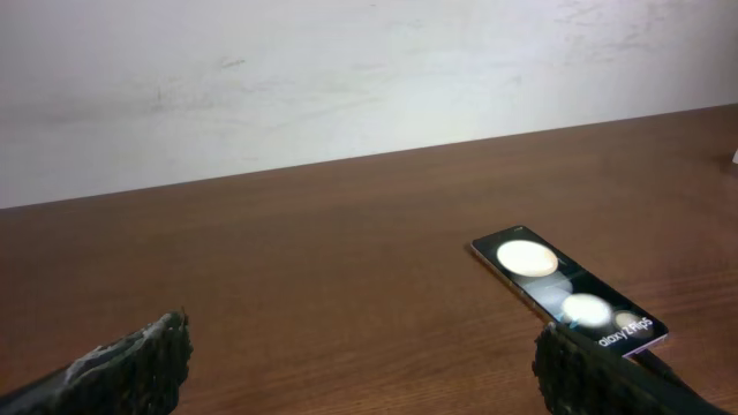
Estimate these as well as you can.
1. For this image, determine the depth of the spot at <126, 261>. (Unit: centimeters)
42.5 cm
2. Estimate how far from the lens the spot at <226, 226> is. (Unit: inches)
18.7 in
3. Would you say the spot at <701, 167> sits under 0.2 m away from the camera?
no
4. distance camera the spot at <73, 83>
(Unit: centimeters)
49.8 cm
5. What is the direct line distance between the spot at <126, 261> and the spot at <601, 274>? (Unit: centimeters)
50.2 cm
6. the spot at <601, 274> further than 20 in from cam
no
